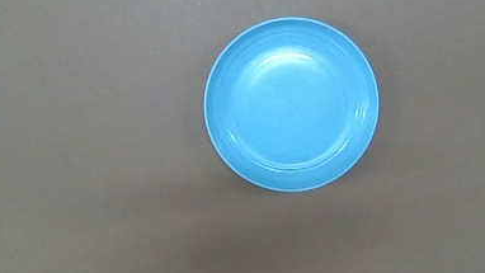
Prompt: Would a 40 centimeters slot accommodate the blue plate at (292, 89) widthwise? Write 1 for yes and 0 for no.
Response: 1

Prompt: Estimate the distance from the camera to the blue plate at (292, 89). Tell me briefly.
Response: 57.1 centimeters from the camera.

